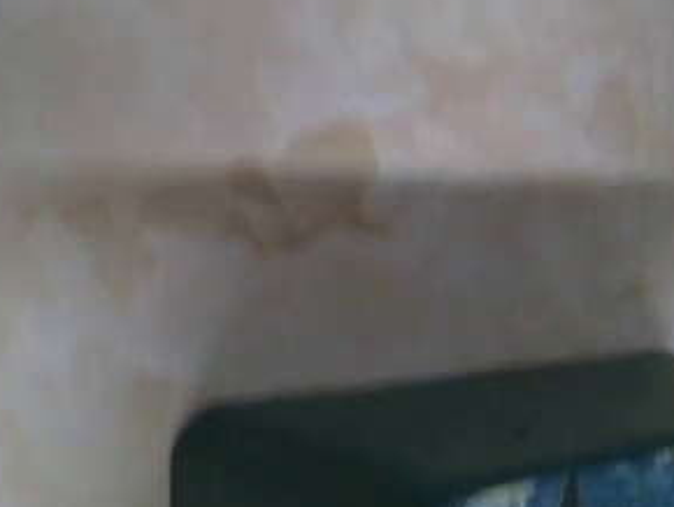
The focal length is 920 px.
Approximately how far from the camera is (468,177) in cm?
23.1

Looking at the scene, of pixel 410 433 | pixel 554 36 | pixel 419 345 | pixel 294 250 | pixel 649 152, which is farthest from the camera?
pixel 649 152

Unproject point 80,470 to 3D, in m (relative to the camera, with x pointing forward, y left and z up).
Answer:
(0.173, 0.049, -0.041)

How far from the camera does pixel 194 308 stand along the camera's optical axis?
0.186 meters

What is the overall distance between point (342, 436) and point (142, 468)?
46 millimetres

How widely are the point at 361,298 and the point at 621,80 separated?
11.0cm

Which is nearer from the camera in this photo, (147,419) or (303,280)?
(147,419)

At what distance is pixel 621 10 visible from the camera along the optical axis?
0.264 metres

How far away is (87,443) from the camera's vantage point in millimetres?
174

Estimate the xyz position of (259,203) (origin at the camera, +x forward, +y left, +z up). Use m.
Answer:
(0.194, 0.017, 0.011)

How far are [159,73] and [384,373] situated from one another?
87 millimetres

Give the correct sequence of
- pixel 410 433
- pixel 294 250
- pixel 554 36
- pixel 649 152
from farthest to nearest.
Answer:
pixel 649 152
pixel 554 36
pixel 294 250
pixel 410 433

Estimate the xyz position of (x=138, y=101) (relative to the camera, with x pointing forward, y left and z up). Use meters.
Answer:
(0.177, 0.039, 0.030)

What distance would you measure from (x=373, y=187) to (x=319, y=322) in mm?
34

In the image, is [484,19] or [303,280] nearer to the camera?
[303,280]

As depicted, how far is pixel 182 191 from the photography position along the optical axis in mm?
183

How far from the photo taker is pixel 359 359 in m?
0.212

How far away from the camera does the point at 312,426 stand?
0.167m

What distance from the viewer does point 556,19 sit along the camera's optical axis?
0.248m

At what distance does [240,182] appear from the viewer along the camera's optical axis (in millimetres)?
192

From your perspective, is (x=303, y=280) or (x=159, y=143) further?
(x=303, y=280)

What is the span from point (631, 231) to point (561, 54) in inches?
2.24

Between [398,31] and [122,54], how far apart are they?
71 millimetres
